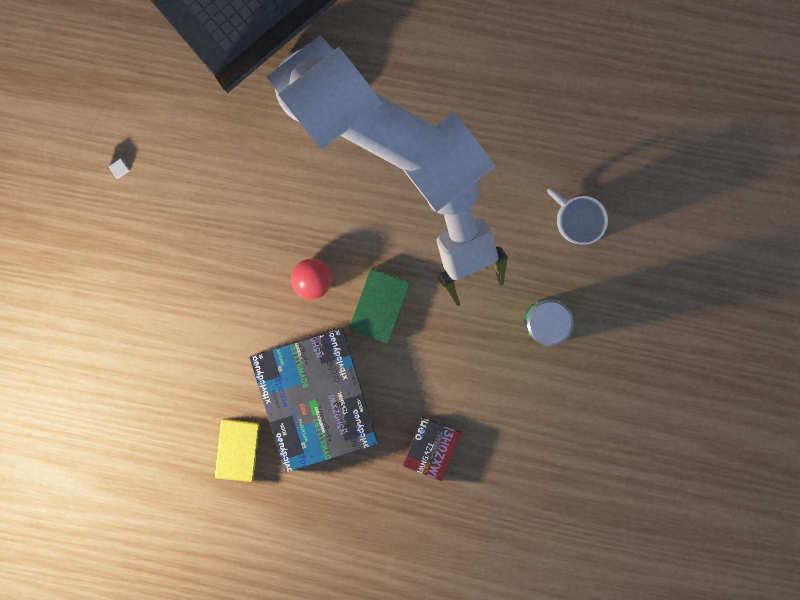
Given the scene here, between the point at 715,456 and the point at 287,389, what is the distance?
70.9 centimetres

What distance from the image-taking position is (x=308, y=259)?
476.4 cm

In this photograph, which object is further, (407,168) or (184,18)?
(184,18)

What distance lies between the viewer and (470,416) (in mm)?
4813

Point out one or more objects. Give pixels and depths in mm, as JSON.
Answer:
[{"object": "box", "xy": [431, 448], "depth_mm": 4785}, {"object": "can", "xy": [549, 322], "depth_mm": 4699}]

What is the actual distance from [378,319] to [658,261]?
1.534 feet

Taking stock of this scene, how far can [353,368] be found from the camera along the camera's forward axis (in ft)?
15.611

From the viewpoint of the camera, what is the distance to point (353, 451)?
4.762 m

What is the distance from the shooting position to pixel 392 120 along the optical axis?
4.155m

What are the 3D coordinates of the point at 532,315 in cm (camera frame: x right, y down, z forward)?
(21.2, 2.5, 469.9)

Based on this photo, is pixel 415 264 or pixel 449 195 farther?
pixel 415 264

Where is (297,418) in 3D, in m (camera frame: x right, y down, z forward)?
(-0.166, 0.192, 4.760)

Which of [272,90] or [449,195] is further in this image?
[272,90]

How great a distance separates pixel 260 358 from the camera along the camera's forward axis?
4.757m

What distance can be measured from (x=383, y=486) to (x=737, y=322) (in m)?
0.638

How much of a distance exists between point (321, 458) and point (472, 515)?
0.270m

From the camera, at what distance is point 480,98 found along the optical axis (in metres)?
4.800

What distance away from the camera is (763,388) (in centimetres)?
481.2
